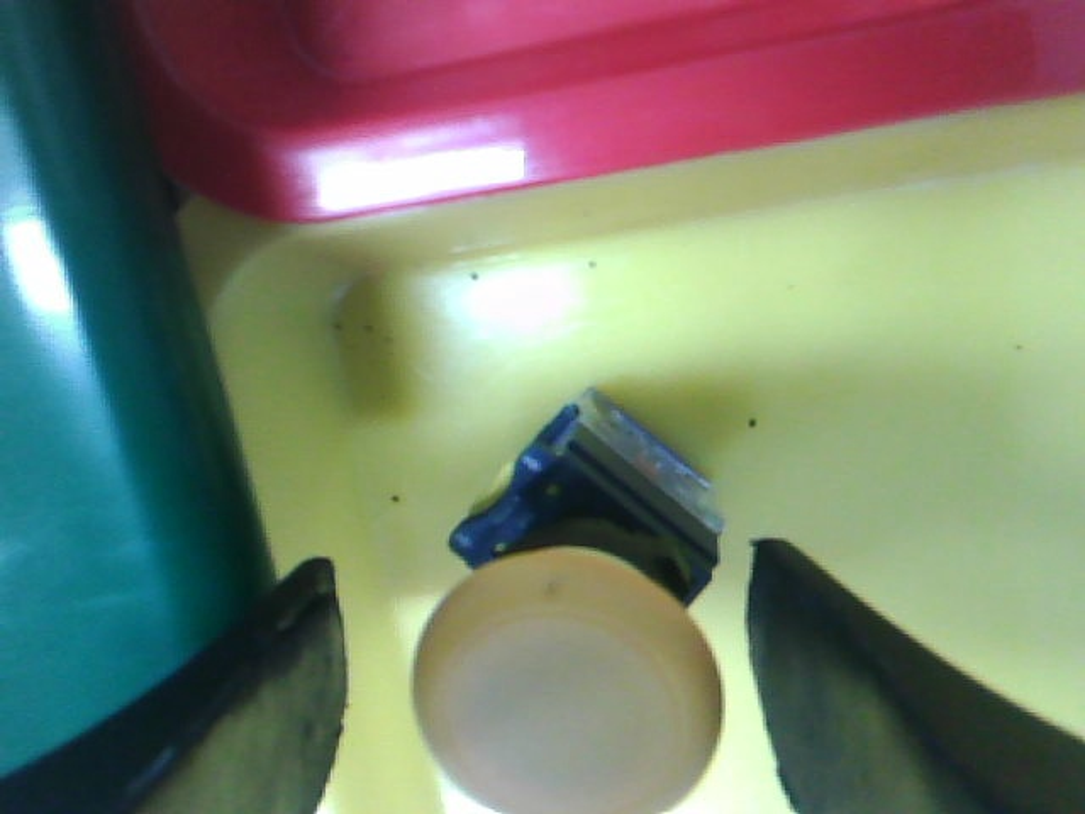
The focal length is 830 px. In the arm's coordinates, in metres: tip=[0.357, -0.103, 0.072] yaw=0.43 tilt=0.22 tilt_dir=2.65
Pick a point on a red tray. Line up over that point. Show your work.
Red tray: pixel (299, 109)
Where the gripper would land: (558, 616)
Gap right in the image ~ -0.045 m
Gap up in the image ~ 0.074 m
Image right, in the arm's axes = (cos(yaw), sin(yaw)) = (cos(0.43), sin(0.43)) = (0.909, 0.417)
Image up, in the arm's axes = (-sin(yaw), cos(yaw)) = (-0.417, 0.909)
Move = gap right * image right + gap up * image up = -0.045 * (0.909, 0.417) + 0.074 * (-0.417, 0.909) = (-0.072, 0.049) m
Target = tip + move = (0.357, -0.103) + (-0.072, 0.049) = (0.285, -0.054) m
Distance to move = sqrt((-0.072)**2 + 0.049**2) = 0.087 m
Lined up before the move (within 0.02 m)? 0.087 >= 0.02, so no
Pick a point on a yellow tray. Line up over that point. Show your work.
Yellow tray: pixel (841, 317)
Where the gripper would land: (558, 616)
Gap right in the image ~ 0.047 m
Gap up in the image ~ 0.036 m
Image right, in the arm's axes = (cos(yaw), sin(yaw)) = (cos(0.43), sin(0.43)) = (0.909, 0.417)
Image up, in the arm's axes = (-sin(yaw), cos(yaw)) = (-0.417, 0.909)
Move = gap right * image right + gap up * image up = 0.047 * (0.909, 0.417) + 0.036 * (-0.417, 0.909) = (0.028, 0.052) m
Target = tip + move = (0.357, -0.103) + (0.028, 0.052) = (0.385, -0.051) m
Distance to move = sqrt(0.028**2 + 0.052**2) = 0.059 m
Lined up before the move (within 0.02 m)? 0.059 >= 0.02, so no
